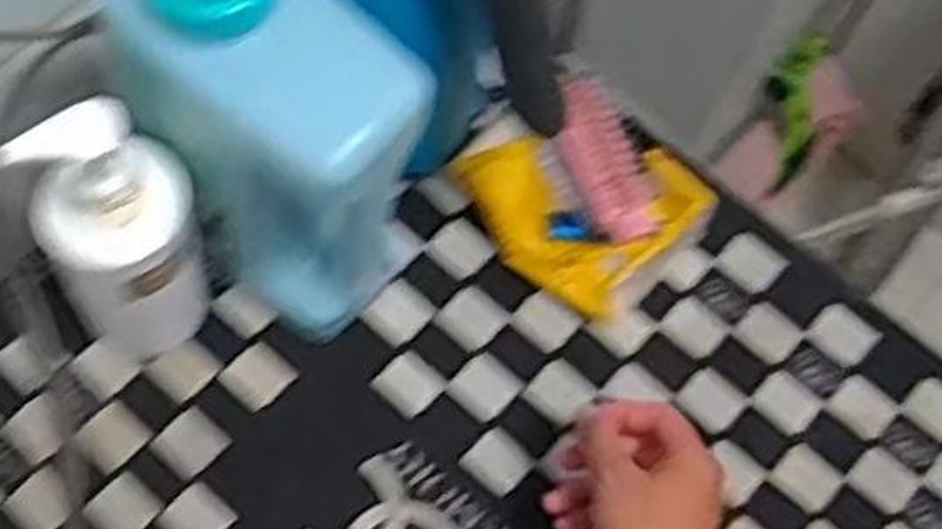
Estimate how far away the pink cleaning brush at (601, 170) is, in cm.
71.1
